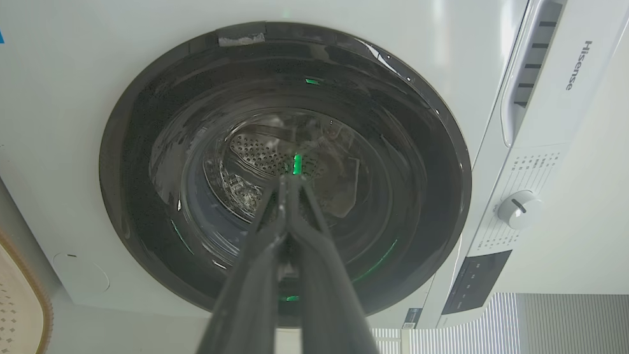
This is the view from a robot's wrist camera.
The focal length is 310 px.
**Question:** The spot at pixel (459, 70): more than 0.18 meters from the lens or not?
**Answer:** yes

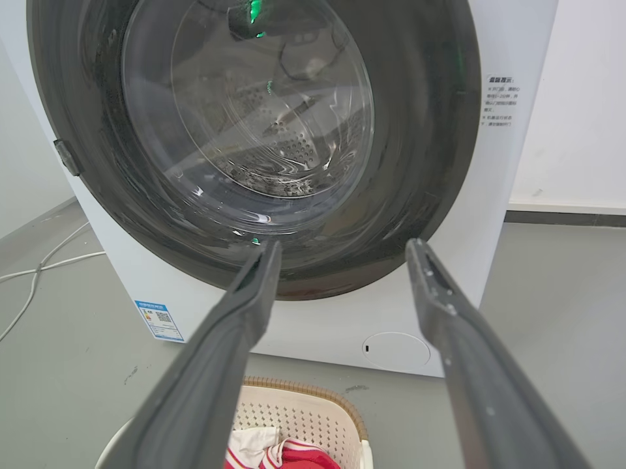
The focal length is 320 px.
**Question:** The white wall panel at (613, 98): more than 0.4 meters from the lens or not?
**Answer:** yes

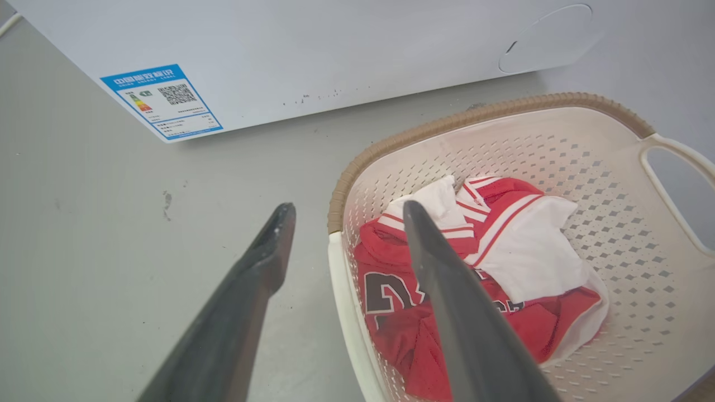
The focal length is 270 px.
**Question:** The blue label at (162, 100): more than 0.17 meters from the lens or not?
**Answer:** yes

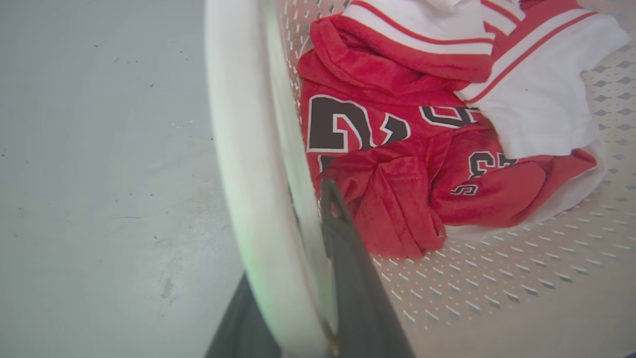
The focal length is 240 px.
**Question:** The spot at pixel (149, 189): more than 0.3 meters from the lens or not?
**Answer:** no

